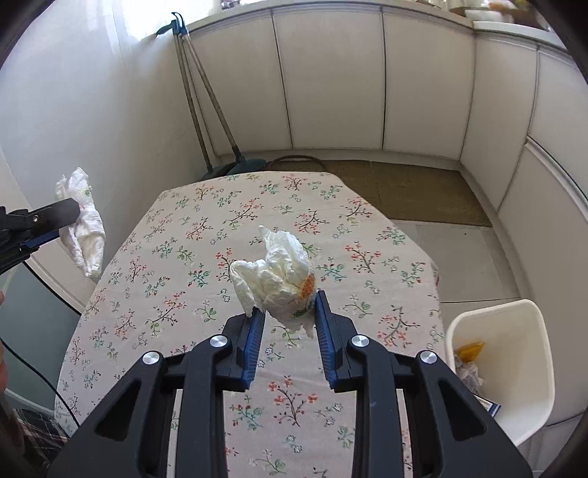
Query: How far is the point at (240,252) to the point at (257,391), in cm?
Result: roughly 21cm
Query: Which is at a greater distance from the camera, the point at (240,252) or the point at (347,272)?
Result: the point at (240,252)
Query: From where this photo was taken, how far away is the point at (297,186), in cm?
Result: roughly 43cm
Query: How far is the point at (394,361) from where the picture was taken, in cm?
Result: roughly 7cm
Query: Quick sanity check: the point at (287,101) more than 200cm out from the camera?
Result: no
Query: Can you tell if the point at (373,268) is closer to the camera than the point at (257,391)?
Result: no
